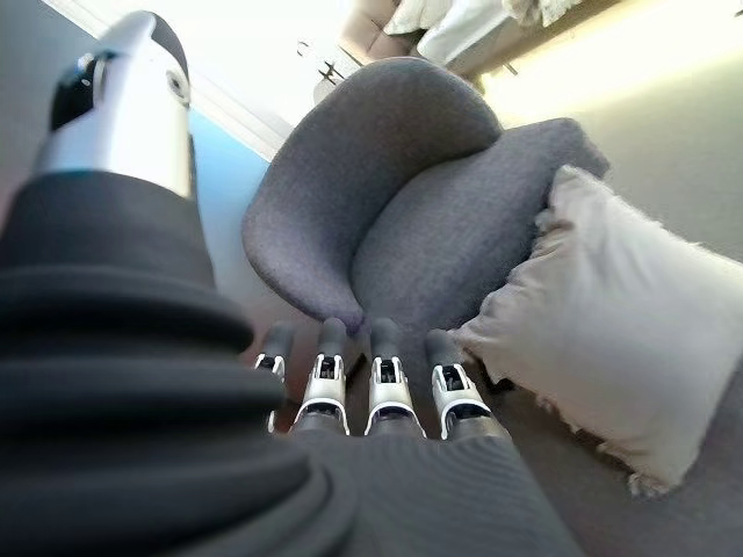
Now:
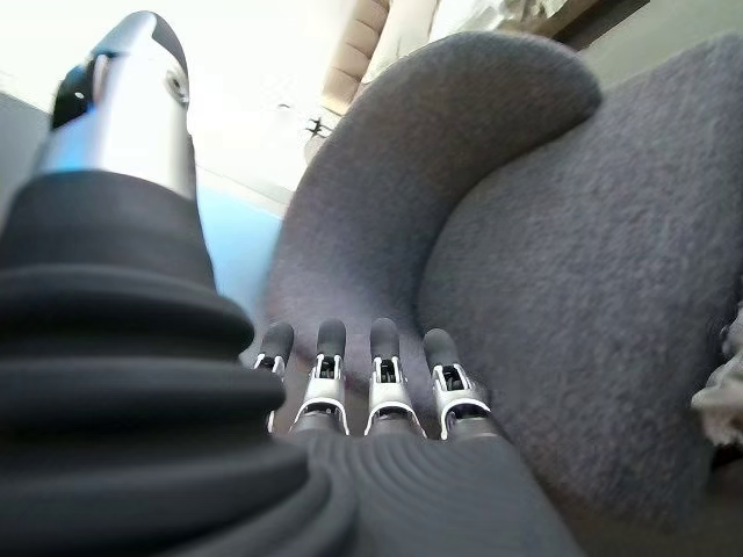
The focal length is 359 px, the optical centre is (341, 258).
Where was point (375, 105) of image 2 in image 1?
[353, 92]
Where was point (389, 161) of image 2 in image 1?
[359, 139]
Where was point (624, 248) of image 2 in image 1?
[449, 246]
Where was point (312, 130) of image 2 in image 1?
[324, 74]
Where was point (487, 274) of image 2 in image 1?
[394, 243]
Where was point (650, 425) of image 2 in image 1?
[421, 342]
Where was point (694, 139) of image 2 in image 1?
[508, 190]
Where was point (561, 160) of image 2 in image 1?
[457, 176]
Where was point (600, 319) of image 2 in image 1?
[422, 284]
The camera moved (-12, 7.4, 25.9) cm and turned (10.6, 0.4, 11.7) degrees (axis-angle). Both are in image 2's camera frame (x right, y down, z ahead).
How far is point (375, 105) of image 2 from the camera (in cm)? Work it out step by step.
In image 1: (353, 92)
Lens distortion: small
Without the rotation = (353, 92) rotated by (-10.6, -0.4, -11.7) degrees = (325, 168)
Parallax in y = 168 − 105 = 63 px
Pixels from centre = 168 − 258 = -90 px
Depth = (focal length × move down − pixels from centre × move ahead) ÷ parallax = (359 × 7.4 − (-90) × 25.9) ÷ 63 = (2656.6 − (-2331)) ÷ 63 = 4987.6 ÷ 63 = 79.2 cm
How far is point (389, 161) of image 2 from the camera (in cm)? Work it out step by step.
In image 1: (359, 139)
Lens distortion: small
Without the rotation = (359, 139) rotated by (-10.6, -0.4, -11.7) degrees = (339, 208)
Parallax in x = 339 − 389 = -50 px
Pixels from centre = 339 − 341 = -2 px
Depth = (focal length × move right − pixels from centre × move ahead) ÷ parallax = (359 × (-12) − (-2) × 25.9) ÷ (-50) = (-4308 − (-51.8)) ÷ (-50) = -4256.2 ÷ (-50) = 85.1 cm
